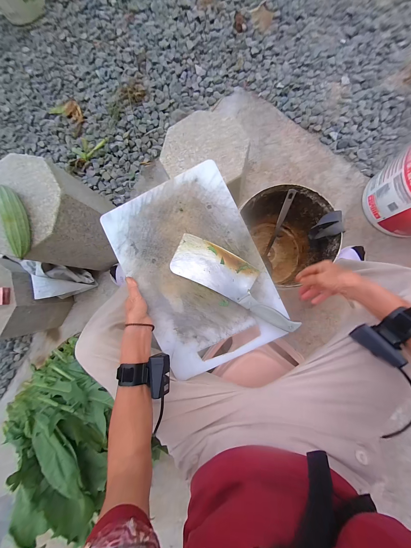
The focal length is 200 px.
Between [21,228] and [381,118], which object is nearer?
[21,228]

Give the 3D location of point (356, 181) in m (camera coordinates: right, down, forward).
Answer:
(0.598, -0.367, 0.801)

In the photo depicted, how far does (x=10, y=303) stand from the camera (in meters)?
0.654

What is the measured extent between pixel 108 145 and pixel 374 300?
3.687 ft

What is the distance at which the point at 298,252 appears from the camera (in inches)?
30.83

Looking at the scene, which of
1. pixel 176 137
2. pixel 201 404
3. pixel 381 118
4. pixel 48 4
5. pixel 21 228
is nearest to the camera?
pixel 201 404

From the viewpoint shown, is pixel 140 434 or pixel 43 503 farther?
pixel 43 503

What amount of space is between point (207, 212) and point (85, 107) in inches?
39.89

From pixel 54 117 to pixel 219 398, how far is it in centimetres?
137.6

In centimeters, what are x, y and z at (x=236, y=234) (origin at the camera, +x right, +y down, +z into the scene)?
(6.5, -8.2, 41.8)

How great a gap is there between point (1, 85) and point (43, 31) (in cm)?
33.4

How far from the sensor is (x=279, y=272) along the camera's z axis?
77.4 cm

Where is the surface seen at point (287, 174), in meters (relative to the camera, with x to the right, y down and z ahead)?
(0.339, -0.409, 0.832)

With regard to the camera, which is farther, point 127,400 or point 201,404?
point 201,404

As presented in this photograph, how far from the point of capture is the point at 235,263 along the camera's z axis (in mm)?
413

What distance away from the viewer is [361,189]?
2.601ft

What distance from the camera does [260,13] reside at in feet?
2.876

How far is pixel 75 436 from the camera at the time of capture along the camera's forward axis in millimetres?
581

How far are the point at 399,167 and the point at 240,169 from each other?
1.576 feet

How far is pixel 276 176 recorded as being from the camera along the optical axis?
84.2 cm

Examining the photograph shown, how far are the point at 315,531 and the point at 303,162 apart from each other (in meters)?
0.989

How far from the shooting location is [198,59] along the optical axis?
909 millimetres

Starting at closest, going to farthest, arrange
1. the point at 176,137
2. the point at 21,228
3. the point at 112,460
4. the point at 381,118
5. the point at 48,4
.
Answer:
the point at 112,460
the point at 21,228
the point at 176,137
the point at 381,118
the point at 48,4
